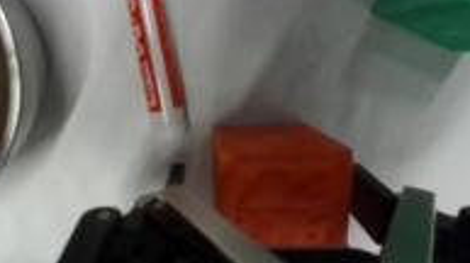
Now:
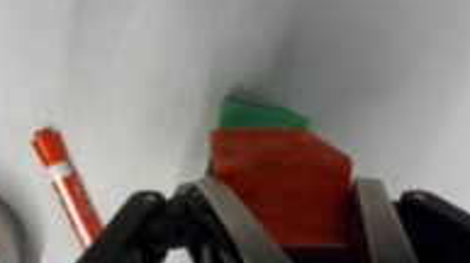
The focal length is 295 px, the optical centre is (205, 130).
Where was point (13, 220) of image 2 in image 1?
[38, 37]
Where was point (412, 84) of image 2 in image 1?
out of view
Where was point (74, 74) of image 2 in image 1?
out of view
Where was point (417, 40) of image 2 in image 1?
out of view
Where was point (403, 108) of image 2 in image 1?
out of view
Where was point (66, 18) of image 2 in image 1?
out of view
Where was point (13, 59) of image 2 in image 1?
out of view
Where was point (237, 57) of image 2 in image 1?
out of view
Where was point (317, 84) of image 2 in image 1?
out of view
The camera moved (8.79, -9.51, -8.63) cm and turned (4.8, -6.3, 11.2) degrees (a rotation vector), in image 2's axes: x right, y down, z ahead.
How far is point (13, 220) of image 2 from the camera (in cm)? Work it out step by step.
Same point in image 1: (38, 37)
Lens distortion: small
With the camera's turn undone = (38, 37) rotated by (-4.8, 6.3, -11.2) degrees = (70, 96)
Disparity in y = 96 - 220 = -124 px
Pixels from centre = 96 - 130 = -34 px
Depth = (focal length * move down - pixels from centre * move ahead) / disparity = (295 * (-9.51) - (-34) * (-8.63)) / (-124) = (-2805.45 - 293.42) / (-124) = -3098.87 / (-124) = 25.0 cm
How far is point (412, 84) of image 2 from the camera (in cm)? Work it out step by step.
Same point in image 1: out of view, so can't triangulate
Estimated depth ≈ 22.7 cm
